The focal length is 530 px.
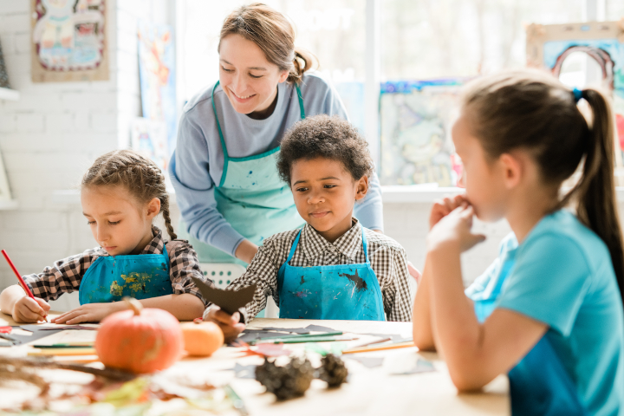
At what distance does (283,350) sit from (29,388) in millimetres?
353

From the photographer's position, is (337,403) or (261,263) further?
(261,263)

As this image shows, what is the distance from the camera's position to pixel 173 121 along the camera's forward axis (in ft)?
9.46

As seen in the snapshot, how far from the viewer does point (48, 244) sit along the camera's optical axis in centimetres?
270

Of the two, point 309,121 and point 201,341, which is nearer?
point 201,341

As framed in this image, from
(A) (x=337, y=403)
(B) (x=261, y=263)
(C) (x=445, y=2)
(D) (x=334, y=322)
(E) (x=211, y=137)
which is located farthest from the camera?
(C) (x=445, y=2)

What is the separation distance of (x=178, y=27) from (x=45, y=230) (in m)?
1.27

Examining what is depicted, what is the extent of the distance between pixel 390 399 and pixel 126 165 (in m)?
1.01

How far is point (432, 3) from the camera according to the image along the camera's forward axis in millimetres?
2615

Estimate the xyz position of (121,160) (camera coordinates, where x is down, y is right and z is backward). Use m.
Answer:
(-0.12, -0.50, -1.41)

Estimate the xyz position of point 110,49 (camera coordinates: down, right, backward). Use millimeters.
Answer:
(-757, -965, -2547)

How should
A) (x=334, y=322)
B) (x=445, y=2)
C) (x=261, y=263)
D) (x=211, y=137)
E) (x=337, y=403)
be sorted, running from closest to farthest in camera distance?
1. (x=337, y=403)
2. (x=334, y=322)
3. (x=261, y=263)
4. (x=211, y=137)
5. (x=445, y=2)

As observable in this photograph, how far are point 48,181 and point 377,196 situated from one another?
1.87 m

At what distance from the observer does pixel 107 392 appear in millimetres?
657

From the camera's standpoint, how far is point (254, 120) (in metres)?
1.65

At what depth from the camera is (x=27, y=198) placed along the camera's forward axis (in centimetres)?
271

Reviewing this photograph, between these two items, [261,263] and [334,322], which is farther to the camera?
[261,263]

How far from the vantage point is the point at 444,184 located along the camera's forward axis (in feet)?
8.50

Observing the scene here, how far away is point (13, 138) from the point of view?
2705 mm

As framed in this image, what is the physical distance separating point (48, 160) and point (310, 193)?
6.22 feet

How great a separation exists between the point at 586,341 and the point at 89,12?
8.45 feet

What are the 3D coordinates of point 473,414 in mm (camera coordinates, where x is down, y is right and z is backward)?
(237, 186, -611)

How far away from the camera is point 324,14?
2707 mm
